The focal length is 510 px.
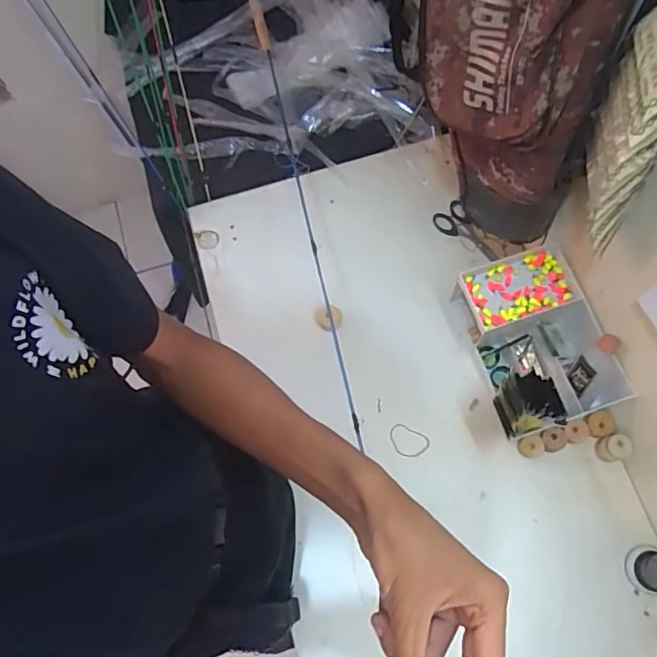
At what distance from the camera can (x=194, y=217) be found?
86.1 centimetres

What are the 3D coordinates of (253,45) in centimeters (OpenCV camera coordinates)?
(-12.9, -48.9, 91.5)

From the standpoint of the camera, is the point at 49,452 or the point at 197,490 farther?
the point at 197,490

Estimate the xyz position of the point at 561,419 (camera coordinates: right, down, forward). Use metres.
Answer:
(0.287, 0.112, 0.619)

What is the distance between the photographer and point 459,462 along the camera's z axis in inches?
28.16

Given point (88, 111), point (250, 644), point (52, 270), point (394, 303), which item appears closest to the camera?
point (52, 270)

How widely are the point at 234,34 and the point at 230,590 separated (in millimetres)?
892

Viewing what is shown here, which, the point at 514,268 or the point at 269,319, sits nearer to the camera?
the point at 514,268

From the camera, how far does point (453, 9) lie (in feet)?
1.517

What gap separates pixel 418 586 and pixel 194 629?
23.8 cm

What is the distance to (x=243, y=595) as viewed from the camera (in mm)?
480

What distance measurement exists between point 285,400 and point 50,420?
0.164 meters

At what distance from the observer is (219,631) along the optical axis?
1.573 feet

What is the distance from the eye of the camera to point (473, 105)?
0.526 m

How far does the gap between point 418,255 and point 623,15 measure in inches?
17.01

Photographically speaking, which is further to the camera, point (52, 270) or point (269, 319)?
point (269, 319)

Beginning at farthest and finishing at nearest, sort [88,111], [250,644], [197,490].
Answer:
[88,111] > [250,644] > [197,490]

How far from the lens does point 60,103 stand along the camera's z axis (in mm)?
1212

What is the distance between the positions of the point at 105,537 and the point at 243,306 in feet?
1.729

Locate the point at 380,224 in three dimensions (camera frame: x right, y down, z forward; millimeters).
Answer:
(85, -167, 832)

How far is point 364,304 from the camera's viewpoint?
0.794 metres

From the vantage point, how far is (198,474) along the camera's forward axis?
0.432 meters

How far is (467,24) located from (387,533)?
0.433 metres
